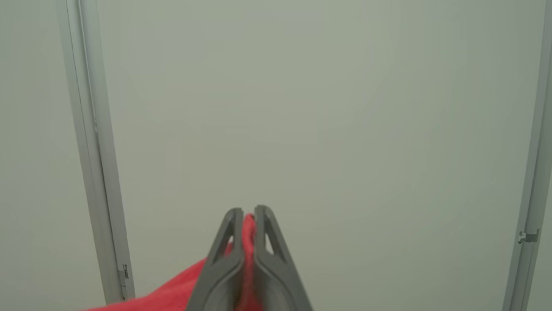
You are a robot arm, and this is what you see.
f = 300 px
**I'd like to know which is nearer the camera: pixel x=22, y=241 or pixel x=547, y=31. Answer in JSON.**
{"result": "pixel x=22, y=241"}

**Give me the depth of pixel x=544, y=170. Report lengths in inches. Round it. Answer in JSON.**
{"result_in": 31}

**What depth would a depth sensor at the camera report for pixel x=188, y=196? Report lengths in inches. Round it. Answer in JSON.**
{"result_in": 25}

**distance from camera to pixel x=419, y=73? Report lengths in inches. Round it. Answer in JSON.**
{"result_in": 28}

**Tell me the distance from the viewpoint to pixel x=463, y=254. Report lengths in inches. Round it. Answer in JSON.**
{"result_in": 31}

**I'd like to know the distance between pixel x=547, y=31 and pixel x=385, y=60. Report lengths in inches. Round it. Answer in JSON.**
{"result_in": 15}

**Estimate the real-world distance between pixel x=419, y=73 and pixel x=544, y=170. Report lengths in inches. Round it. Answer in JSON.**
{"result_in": 16}

